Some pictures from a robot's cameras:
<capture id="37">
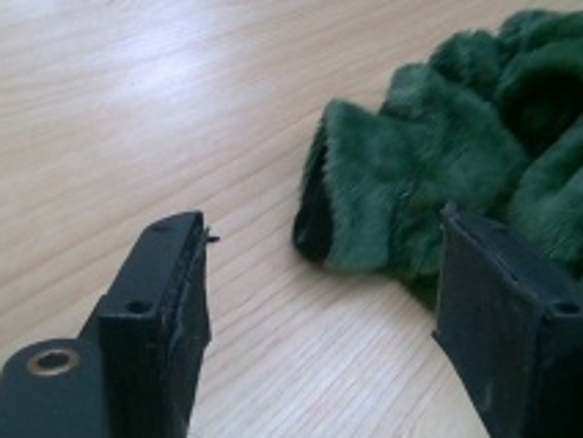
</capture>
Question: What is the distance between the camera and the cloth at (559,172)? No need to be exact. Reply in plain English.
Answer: Its depth is about 18 centimetres.

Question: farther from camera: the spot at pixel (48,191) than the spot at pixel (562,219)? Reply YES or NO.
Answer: YES

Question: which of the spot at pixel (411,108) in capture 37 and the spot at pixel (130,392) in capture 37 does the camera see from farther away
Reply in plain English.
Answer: The spot at pixel (411,108) in capture 37 is further away.

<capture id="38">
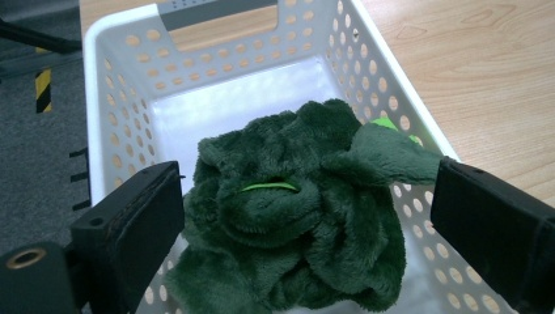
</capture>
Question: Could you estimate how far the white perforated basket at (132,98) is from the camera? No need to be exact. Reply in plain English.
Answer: It's 21 centimetres away.

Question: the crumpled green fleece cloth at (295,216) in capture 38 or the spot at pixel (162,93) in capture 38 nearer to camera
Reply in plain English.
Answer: The crumpled green fleece cloth at (295,216) in capture 38 sits closer.

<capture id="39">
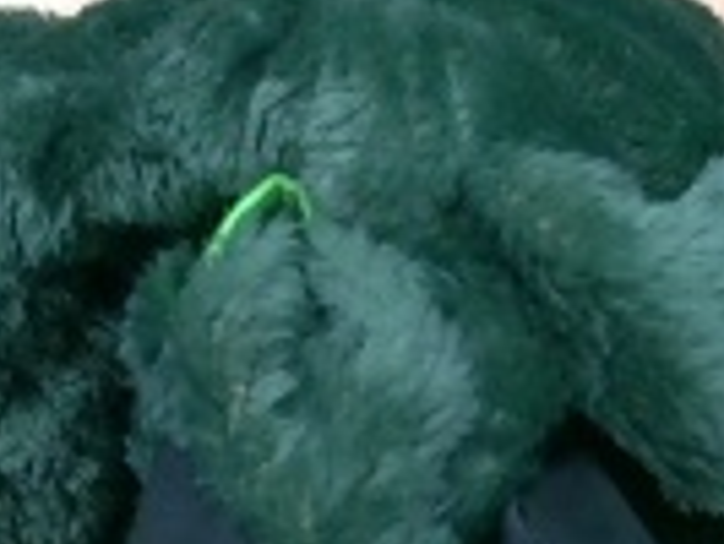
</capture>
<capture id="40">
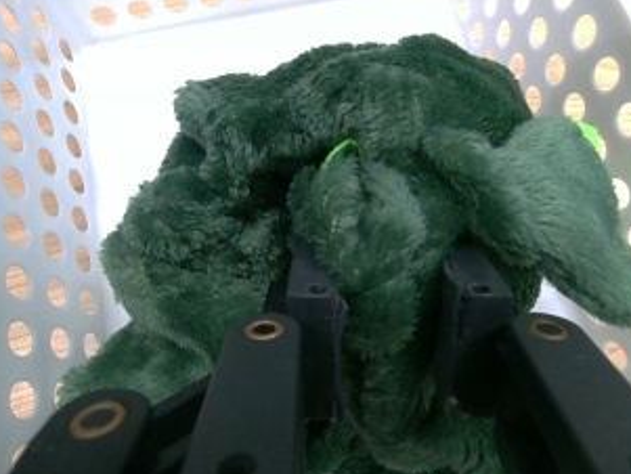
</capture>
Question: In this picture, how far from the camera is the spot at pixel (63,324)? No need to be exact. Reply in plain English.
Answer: Somewhere near 13 centimetres.

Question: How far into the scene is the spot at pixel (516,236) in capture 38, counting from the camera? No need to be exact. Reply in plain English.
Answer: That's 7 centimetres.

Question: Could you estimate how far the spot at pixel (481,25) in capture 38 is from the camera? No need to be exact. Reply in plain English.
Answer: I'd say 27 centimetres.

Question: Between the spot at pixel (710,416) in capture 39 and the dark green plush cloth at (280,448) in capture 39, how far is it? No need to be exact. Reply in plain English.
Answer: I get 3 centimetres.

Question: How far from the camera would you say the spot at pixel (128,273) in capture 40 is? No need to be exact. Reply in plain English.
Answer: Maybe 10 centimetres.

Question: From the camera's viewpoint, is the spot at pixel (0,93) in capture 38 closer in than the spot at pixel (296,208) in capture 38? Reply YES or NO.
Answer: NO

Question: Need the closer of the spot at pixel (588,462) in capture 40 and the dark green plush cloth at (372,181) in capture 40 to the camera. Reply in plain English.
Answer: Going with the spot at pixel (588,462) in capture 40.

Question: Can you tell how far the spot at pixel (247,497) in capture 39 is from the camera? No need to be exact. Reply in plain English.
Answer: Roughly 8 centimetres.

